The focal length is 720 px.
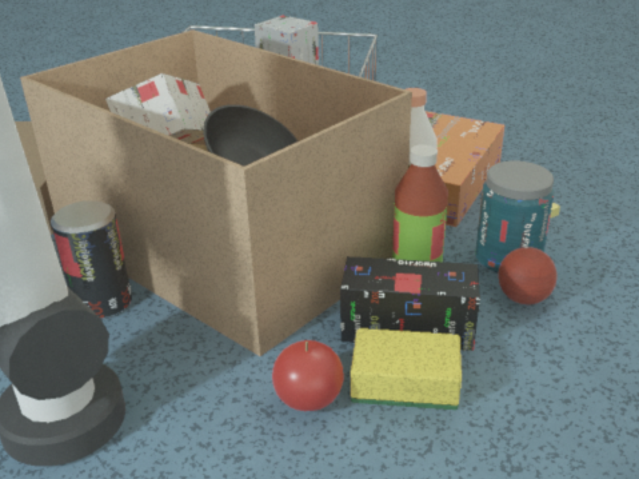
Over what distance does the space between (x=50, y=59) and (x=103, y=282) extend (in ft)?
3.287

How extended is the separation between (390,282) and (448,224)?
0.265m

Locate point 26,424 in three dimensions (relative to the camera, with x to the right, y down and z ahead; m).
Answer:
(-0.258, 0.164, 0.651)

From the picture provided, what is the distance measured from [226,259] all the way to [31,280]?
0.206 meters

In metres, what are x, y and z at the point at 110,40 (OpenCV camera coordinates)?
(-0.494, -0.470, 1.747)

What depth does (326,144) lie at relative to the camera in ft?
2.405

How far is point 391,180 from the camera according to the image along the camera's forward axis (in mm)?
850

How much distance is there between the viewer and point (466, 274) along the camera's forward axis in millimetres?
767

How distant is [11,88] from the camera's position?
147.7cm

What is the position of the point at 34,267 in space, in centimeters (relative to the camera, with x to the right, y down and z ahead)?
(-22.2, 2.2, 57.8)

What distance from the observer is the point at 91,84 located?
0.941 meters

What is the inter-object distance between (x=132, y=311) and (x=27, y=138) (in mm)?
400

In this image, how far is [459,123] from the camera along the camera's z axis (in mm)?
1131

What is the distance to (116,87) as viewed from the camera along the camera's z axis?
970 mm

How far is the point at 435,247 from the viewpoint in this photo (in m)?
0.844

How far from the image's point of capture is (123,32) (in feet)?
5.915
